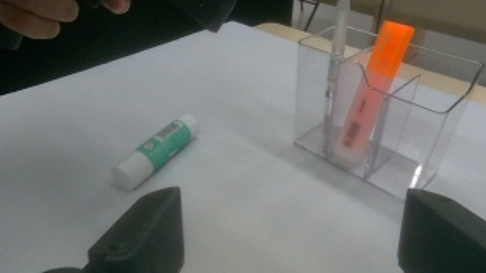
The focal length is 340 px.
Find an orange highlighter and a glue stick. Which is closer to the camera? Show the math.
Orange highlighter: pixel (393, 41), depth: about 26.2 cm
Glue stick: pixel (149, 158), depth: about 29.8 cm
Compare the depths: 26.2 < 29.8
Closer to the camera: orange highlighter
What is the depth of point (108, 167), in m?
0.32
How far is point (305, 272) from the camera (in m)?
0.23
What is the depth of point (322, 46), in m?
0.30
